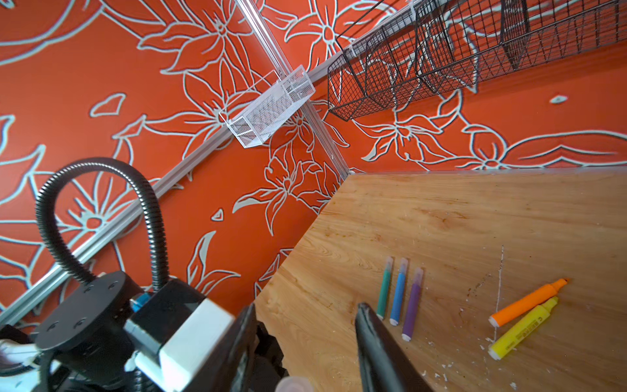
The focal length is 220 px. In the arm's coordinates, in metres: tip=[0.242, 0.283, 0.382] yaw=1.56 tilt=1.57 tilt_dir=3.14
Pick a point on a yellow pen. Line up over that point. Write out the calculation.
Yellow pen: pixel (538, 315)
Spot straight below the gripper: below the image
Offset right in the image ≈ 0.163 m
Offset up in the image ≈ 0.138 m
Image right, in the arm's axes = (cos(yaw), sin(yaw)) = (cos(1.56), sin(1.56)) = (0.011, 1.000)
Image up, in the arm's axes = (-sin(yaw), cos(yaw)) = (-1.000, 0.011)
Move = offset right × image right + offset up × image up = 0.163 × (0.011, 1.000) + 0.138 × (-1.000, 0.011) = (-0.136, 0.165) m
Target = tip + move = (0.242, 0.283) + (-0.136, 0.165) = (0.106, 0.448) m
Length of the move = √((-0.136)² + 0.165²) = 0.214 m
Lined up before moving (within 0.02 m)? 0.214 ≥ 0.02, so no
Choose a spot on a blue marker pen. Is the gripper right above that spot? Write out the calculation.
Blue marker pen: pixel (397, 305)
Spot straight below the gripper: below the image
Offset right in the image ≈ -0.015 m
Offset up in the image ≈ 0.223 m
Image right, in the arm's axes = (cos(yaw), sin(yaw)) = (cos(1.56), sin(1.56)) = (0.011, 1.000)
Image up, in the arm's axes = (-sin(yaw), cos(yaw)) = (-1.000, 0.011)
Move = offset right × image right + offset up × image up = -0.015 × (0.011, 1.000) + 0.223 × (-1.000, 0.011) = (-0.223, -0.013) m
Target = tip + move = (0.242, 0.283) + (-0.223, -0.013) = (0.019, 0.270) m
Length of the move = √((-0.223)² + (-0.013)²) = 0.223 m
Lined up (within 0.02 m)? 0.223 ≥ 0.02, so no
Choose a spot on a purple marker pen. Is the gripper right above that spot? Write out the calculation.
Purple marker pen: pixel (414, 297)
Spot straight below the gripper: below the image
Offset right in the image ≈ 0.022 m
Offset up in the image ≈ 0.224 m
Image right, in the arm's axes = (cos(yaw), sin(yaw)) = (cos(1.56), sin(1.56)) = (0.011, 1.000)
Image up, in the arm's axes = (-sin(yaw), cos(yaw)) = (-1.000, 0.011)
Move = offset right × image right + offset up × image up = 0.022 × (0.011, 1.000) + 0.224 × (-1.000, 0.011) = (-0.224, 0.024) m
Target = tip + move = (0.242, 0.283) + (-0.224, 0.024) = (0.018, 0.307) m
Length of the move = √((-0.224)² + 0.024²) = 0.225 m
Lined up (within 0.02 m)? 0.225 ≥ 0.02, so no
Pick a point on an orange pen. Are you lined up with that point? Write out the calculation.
Orange pen: pixel (506, 315)
Spot straight below the gripper: below the image
Offset right in the image ≈ 0.129 m
Offset up in the image ≈ 0.150 m
Image right, in the arm's axes = (cos(yaw), sin(yaw)) = (cos(1.56), sin(1.56)) = (0.011, 1.000)
Image up, in the arm's axes = (-sin(yaw), cos(yaw)) = (-1.000, 0.011)
Move = offset right × image right + offset up × image up = 0.129 × (0.011, 1.000) + 0.150 × (-1.000, 0.011) = (-0.149, 0.131) m
Target = tip + move = (0.242, 0.283) + (-0.149, 0.131) = (0.093, 0.414) m
Length of the move = √((-0.149)² + 0.131²) = 0.198 m
Lined up (within 0.02 m)? 0.198 ≥ 0.02, so no
